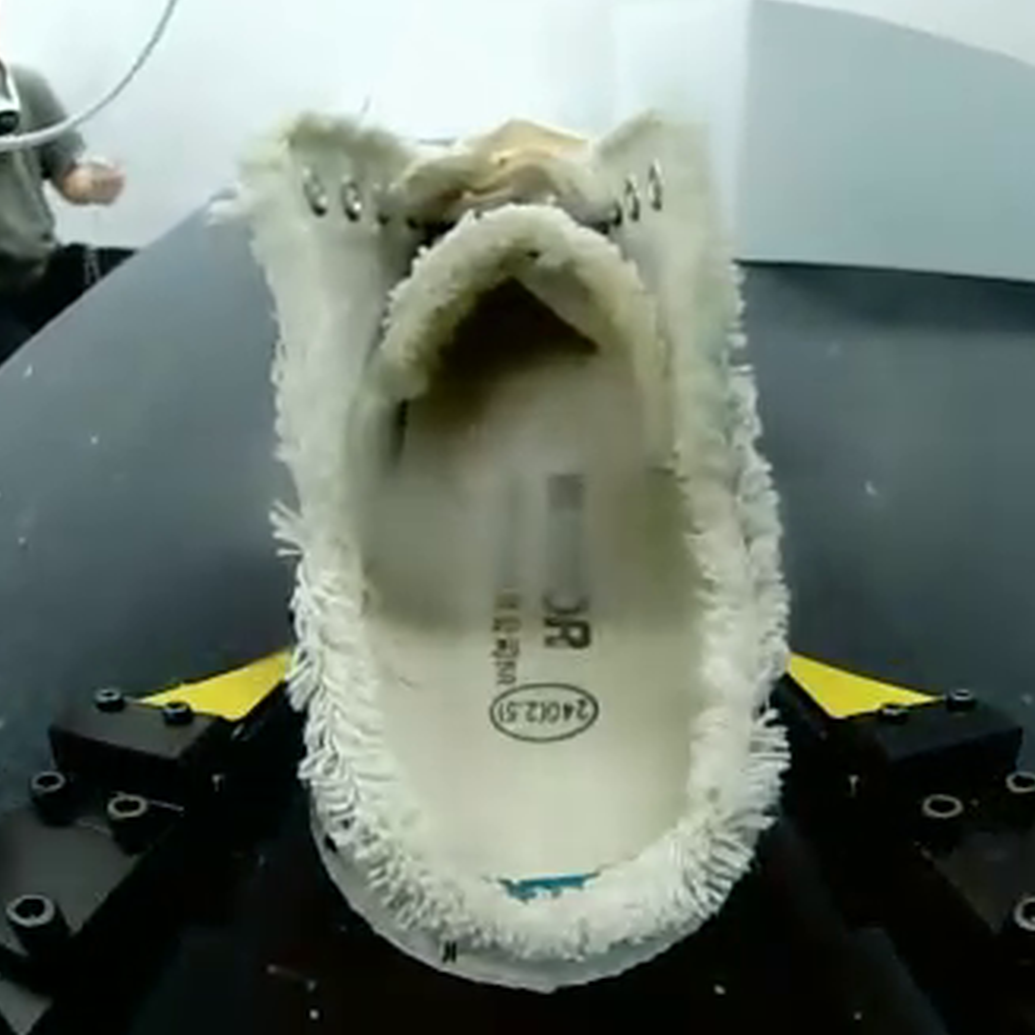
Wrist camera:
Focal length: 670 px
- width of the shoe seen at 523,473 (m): 0.072
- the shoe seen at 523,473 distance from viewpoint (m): 0.135
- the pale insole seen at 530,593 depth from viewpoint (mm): 118
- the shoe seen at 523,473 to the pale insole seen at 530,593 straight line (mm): 27
